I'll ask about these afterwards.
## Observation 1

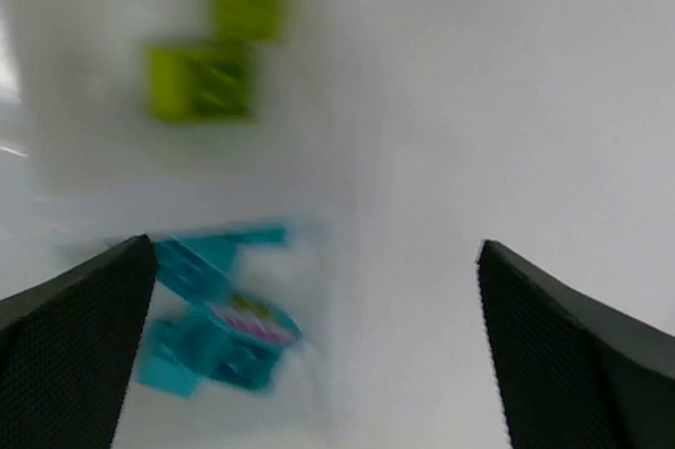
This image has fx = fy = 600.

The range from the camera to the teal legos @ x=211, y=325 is 29.8 cm.
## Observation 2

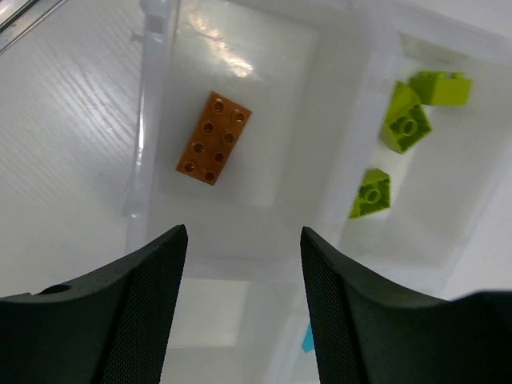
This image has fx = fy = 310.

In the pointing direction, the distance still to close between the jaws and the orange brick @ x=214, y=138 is 9.6 cm.
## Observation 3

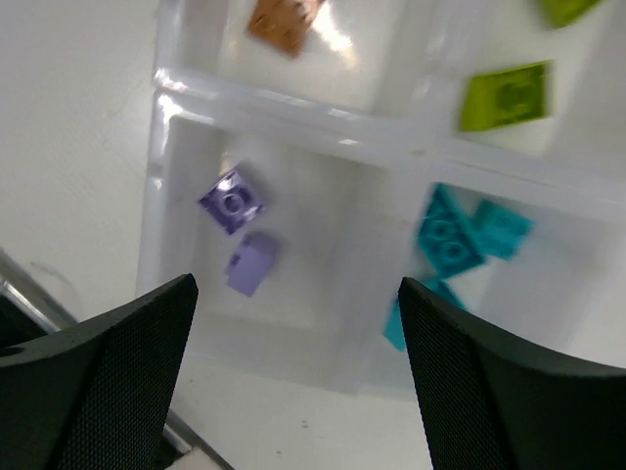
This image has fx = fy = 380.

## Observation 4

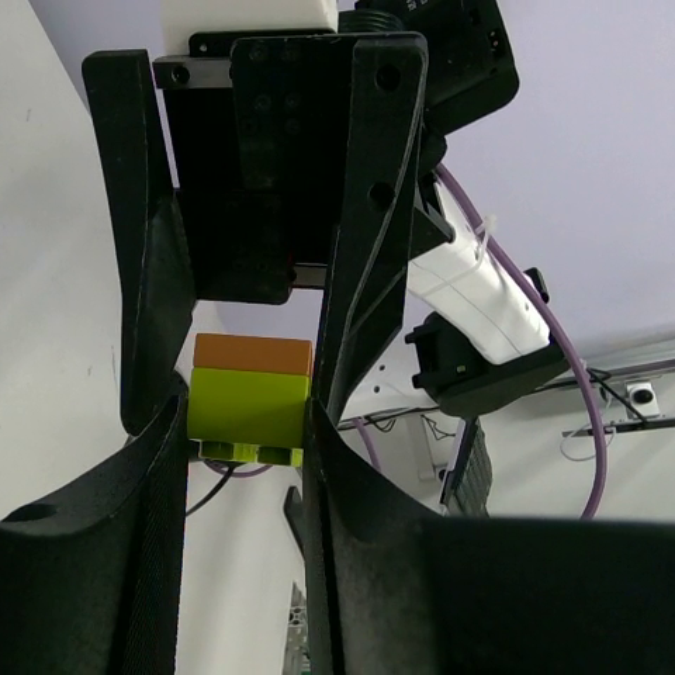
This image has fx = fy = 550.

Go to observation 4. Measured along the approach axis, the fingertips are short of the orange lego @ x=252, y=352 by 0.8 cm.
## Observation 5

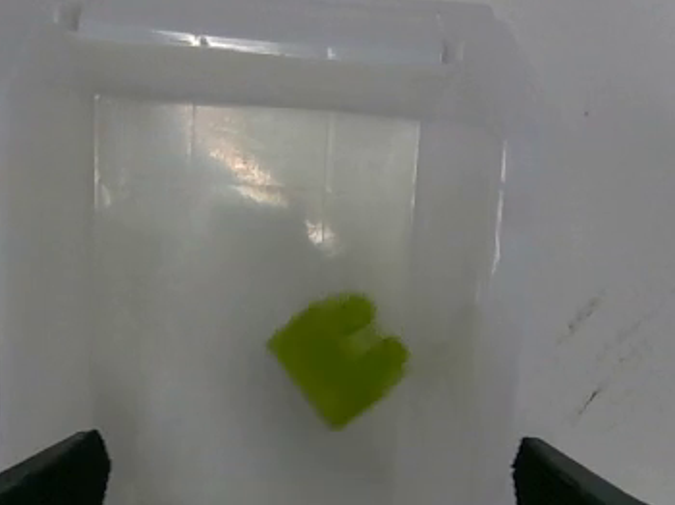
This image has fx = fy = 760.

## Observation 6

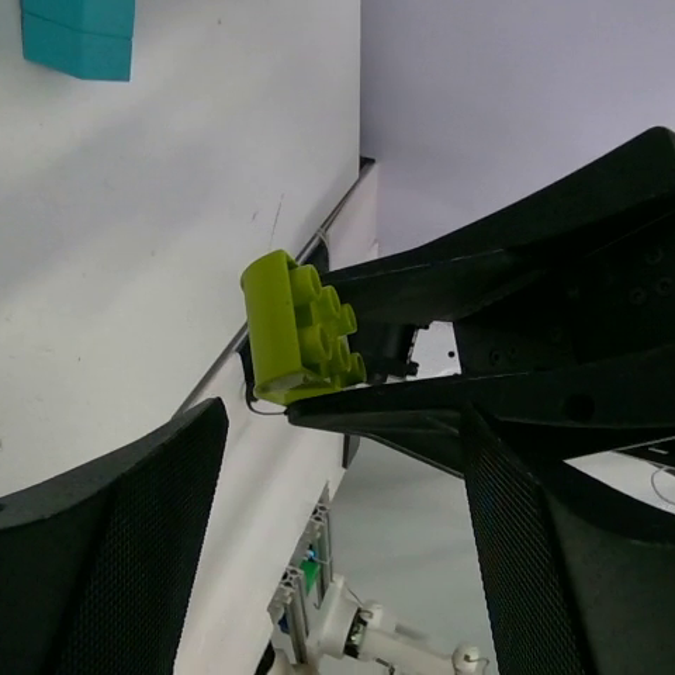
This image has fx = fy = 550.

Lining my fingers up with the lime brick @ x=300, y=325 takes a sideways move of 1.1 cm to the left.
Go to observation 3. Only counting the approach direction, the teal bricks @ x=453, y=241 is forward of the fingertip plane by 7.1 cm.
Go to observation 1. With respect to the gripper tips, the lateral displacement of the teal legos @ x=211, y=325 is 5.8 cm to the left.
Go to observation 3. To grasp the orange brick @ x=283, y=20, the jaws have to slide left.
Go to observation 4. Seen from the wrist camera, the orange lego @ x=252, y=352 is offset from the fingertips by 0.1 cm to the right.
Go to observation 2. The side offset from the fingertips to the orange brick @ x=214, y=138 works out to 2.5 cm to the left.
